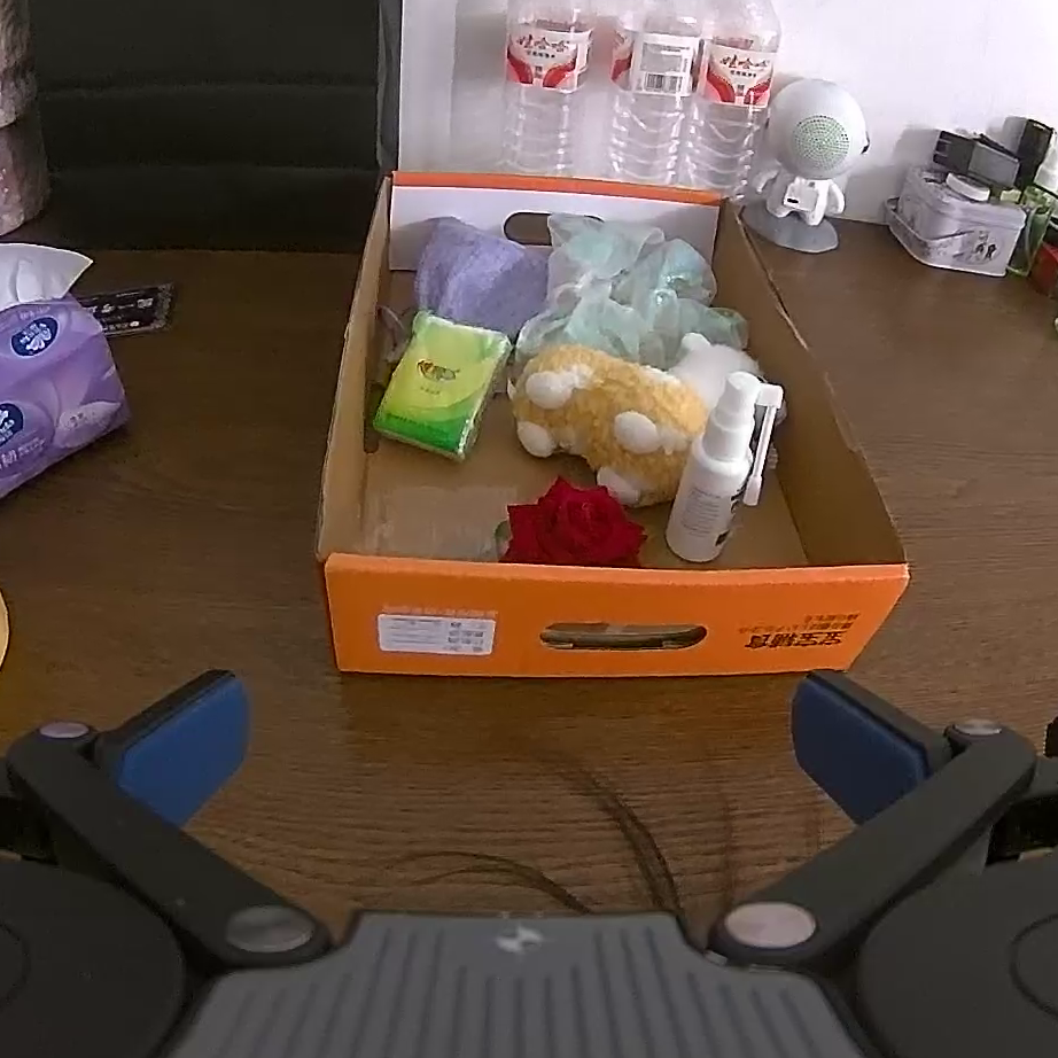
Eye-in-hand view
Q1. What's the grasp width for the green tissue pack at (449, 366)? Use cm.
A1. 5.0

Q2. How far is the orange cardboard box from me, looking through this camera? Use cm.
A2. 30.9

Q3. Estimate depth: the white spray bottle. Use cm.
A3. 36.3

